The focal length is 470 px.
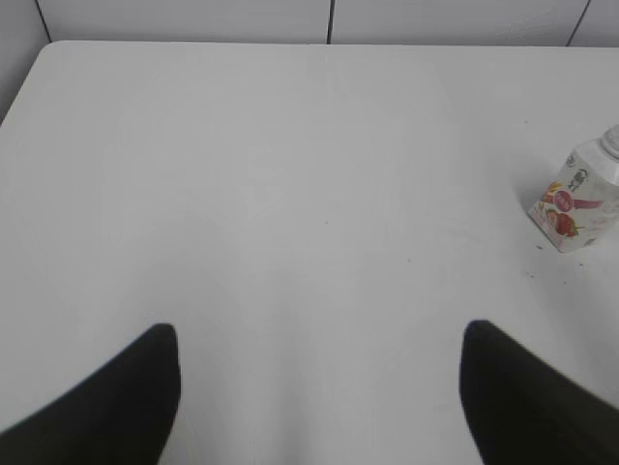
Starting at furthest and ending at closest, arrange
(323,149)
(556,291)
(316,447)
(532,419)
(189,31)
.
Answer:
(189,31) → (323,149) → (556,291) → (316,447) → (532,419)

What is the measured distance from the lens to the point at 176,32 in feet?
2.122

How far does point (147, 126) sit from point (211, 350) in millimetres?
288

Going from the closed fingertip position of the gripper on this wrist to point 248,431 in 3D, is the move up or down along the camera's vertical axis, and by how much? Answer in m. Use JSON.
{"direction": "down", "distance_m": 0.110}

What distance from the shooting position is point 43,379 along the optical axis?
34.2 cm

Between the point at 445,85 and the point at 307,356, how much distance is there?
41.7 centimetres

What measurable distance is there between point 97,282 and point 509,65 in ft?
1.915

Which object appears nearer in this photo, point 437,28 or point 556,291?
point 556,291

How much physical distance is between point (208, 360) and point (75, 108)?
0.359m

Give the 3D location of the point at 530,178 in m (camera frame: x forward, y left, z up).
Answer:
(0.506, -0.233, 0.040)

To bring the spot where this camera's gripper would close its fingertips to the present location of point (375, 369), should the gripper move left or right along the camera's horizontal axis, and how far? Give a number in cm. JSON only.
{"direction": "right", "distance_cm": 4.7}

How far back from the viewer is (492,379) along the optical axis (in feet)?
0.330

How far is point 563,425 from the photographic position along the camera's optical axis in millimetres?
75

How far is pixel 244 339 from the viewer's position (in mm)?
369

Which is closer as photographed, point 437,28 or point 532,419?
point 532,419

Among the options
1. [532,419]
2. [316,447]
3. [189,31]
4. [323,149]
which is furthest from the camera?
[189,31]

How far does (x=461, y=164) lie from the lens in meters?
0.517

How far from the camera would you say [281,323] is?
379 mm

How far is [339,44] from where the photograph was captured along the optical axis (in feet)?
2.214

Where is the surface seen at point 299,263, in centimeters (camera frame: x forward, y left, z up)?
(41.9, 0.9, -4.2)

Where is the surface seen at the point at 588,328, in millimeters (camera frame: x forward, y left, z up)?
(387, -225, -90)

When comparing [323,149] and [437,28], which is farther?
[437,28]

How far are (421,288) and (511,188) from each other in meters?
0.169

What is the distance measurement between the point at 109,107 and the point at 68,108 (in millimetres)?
45

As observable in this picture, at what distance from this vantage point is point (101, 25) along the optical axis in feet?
2.088

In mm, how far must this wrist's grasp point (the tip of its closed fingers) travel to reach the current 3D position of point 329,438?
233

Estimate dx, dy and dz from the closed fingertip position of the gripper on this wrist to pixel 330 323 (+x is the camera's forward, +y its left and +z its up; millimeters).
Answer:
(261, -14, -50)
